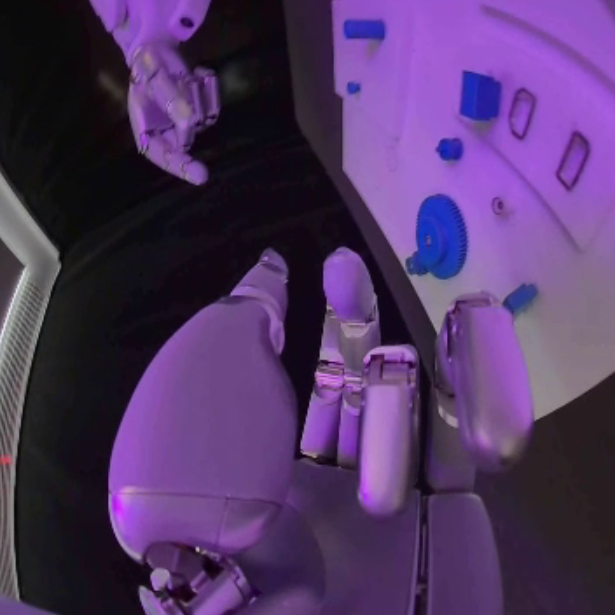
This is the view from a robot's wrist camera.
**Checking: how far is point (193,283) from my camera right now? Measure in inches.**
28 inches

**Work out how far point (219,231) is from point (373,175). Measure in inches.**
26 inches

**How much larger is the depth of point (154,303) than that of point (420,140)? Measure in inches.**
20 inches

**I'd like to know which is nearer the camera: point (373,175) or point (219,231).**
point (373,175)

